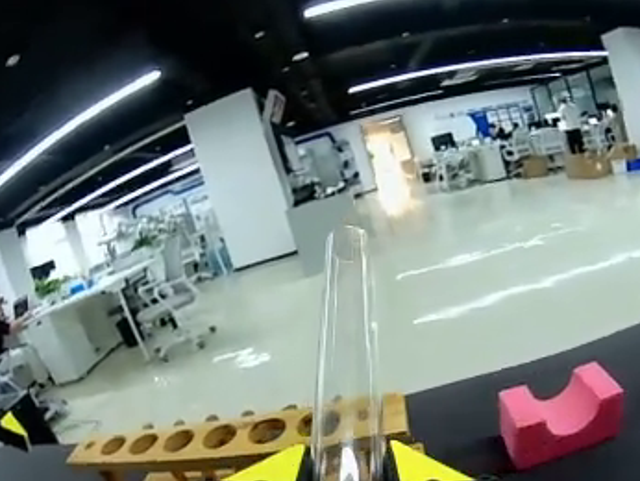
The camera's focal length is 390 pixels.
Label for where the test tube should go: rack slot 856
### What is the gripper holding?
The gripper is holding a clear test tube.

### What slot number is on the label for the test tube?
The label gives slot 856.

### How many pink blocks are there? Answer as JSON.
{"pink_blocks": 1}

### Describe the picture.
A gripper with yellow fingers holds a clear test tube by a wooden rack and a pink notched block on a dark table, with a bright open office behind.

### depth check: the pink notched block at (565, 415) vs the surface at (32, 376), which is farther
the surface at (32, 376)

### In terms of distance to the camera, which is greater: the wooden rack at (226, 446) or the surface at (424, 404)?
the surface at (424, 404)

